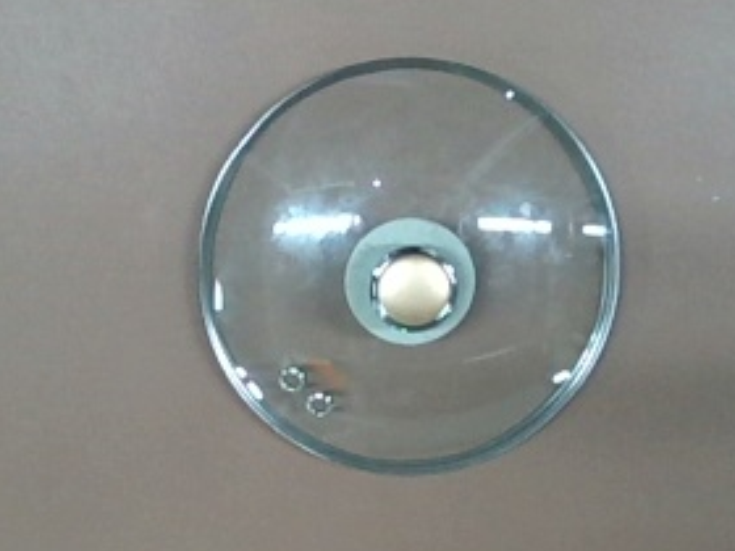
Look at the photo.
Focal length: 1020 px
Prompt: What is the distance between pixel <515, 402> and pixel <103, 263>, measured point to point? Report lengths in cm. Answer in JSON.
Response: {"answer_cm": 25.3}

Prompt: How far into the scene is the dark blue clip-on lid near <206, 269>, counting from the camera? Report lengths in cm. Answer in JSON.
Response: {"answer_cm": null}

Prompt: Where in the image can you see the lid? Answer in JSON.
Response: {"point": [408, 266]}

